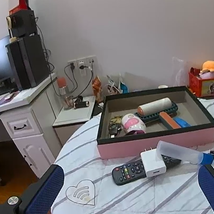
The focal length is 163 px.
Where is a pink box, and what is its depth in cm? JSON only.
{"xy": [125, 149], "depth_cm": 35.6}
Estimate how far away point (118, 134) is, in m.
0.435
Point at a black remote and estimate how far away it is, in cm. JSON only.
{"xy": [130, 172], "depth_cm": 31.9}
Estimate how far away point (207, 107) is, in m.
0.484
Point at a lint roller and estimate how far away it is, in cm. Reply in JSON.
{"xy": [154, 105], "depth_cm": 46.8}
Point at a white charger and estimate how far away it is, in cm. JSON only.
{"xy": [153, 164], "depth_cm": 29.7}
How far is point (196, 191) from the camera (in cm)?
26.0
